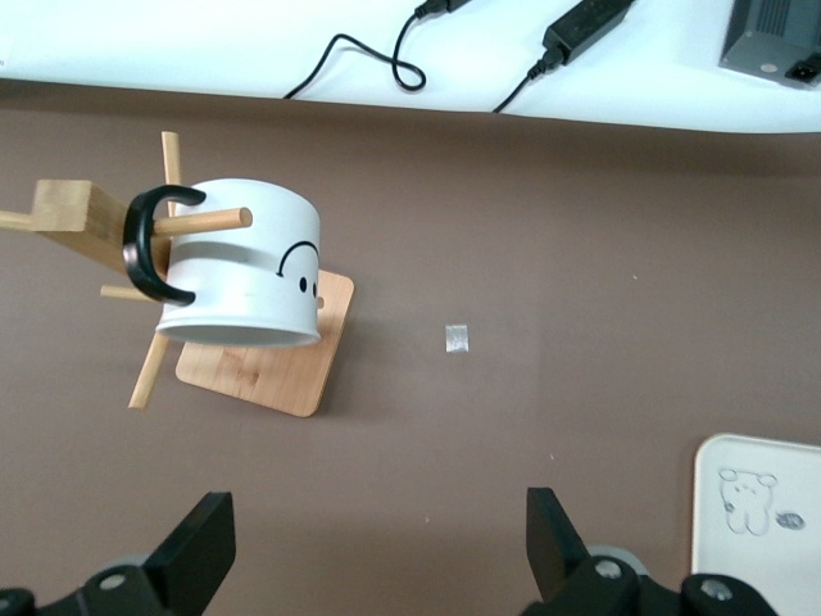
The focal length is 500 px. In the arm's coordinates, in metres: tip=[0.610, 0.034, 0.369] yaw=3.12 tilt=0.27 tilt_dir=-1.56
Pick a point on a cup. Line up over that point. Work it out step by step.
Cup: at (244, 263)
Spot straight below the gripper: (411, 436)
Error right in the image ≈ -0.082 m
Error up in the image ≈ 0.109 m
Image right, in the arm's axes = (cos(yaw), sin(yaw)) = (cos(3.12), sin(3.12)) = (-1.000, 0.022)
Image up, in the arm's axes = (-sin(yaw), cos(yaw)) = (-0.022, -1.000)
Move = error right * image right + error up * image up = -0.082 * (-1.000, 0.022) + 0.109 * (-0.022, -1.000) = (0.080, -0.111) m
New position = tip + move = (0.610, 0.034) + (0.080, -0.111) = (0.690, -0.077) m
Distance to move = sqrt(0.080^2 + (-0.111)^2) = 0.137 m
Lined up before the move (within 0.02 m)? 0.137 >= 0.02, so no
